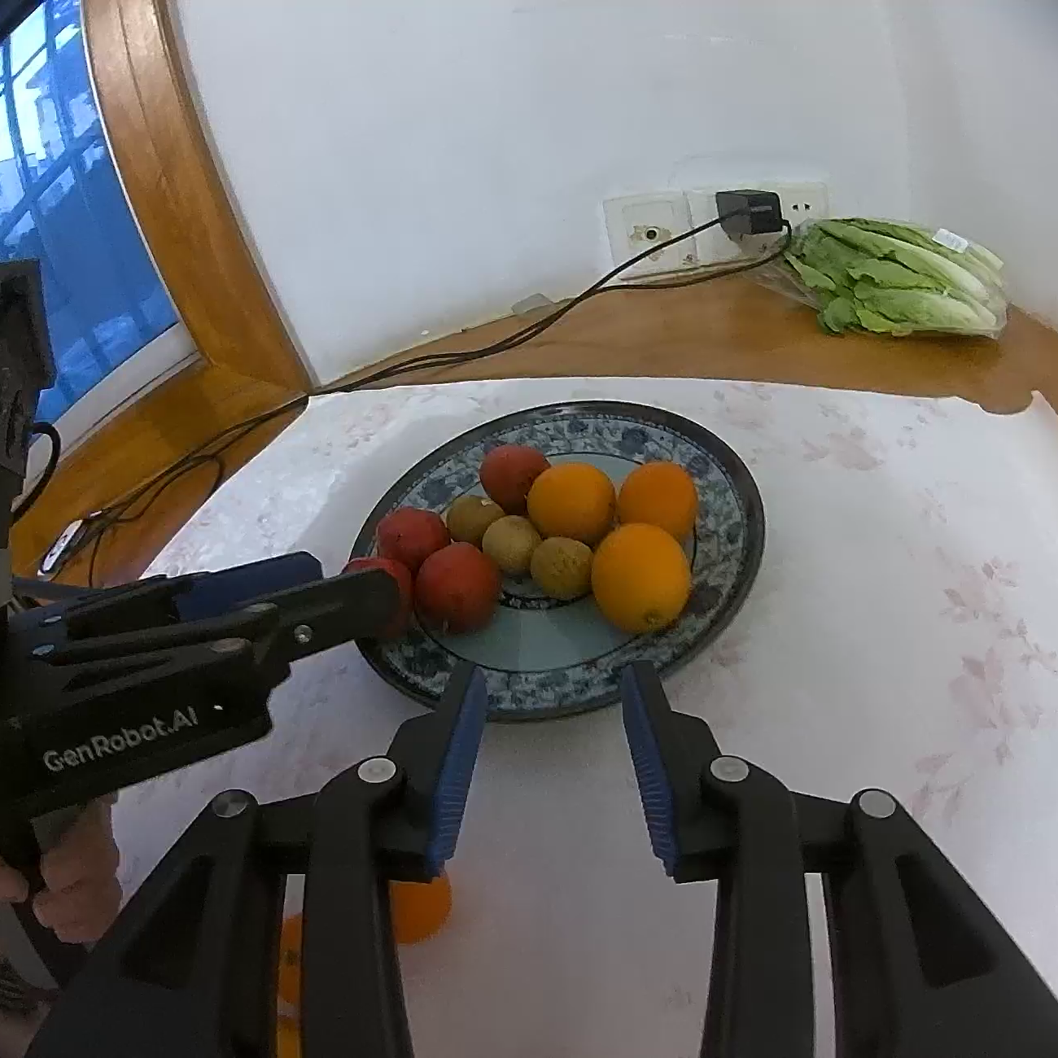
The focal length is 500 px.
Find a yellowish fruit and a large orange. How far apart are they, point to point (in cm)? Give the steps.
Yellowish fruit: pixel (562, 563), depth: about 17.8 cm
Large orange: pixel (571, 497), depth: about 19.3 cm
Difference in the image plane: about 2.5 cm
Depth difference = 19.3 - 17.8 = 1.5 cm
Distance = sqrt(difference in the image plane^2 + depth difference^2) = sqrt(2.5^2 + 1.5^2) = 2.9 cm
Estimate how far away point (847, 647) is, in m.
0.15
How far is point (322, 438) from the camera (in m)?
0.36
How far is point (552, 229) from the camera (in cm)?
41.6
